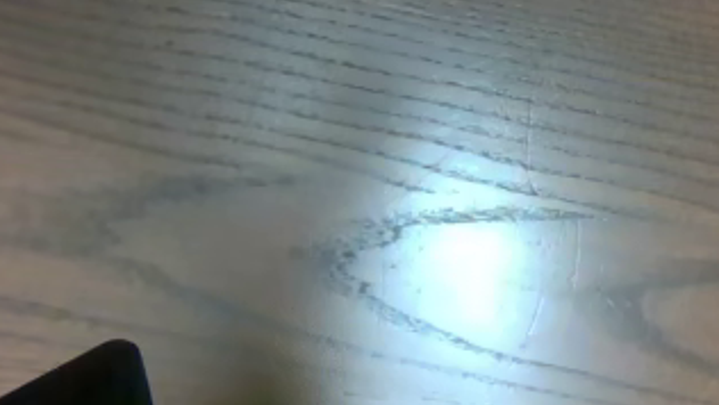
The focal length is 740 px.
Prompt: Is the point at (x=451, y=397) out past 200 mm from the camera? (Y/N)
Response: Y

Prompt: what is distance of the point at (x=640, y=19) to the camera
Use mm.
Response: 223 mm

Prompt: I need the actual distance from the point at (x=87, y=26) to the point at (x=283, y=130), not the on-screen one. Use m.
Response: 0.069 m

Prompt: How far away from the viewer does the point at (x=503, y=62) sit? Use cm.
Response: 23.7 cm

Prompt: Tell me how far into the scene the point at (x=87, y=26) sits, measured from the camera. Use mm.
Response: 251 mm

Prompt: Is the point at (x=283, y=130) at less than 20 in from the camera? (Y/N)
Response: Y

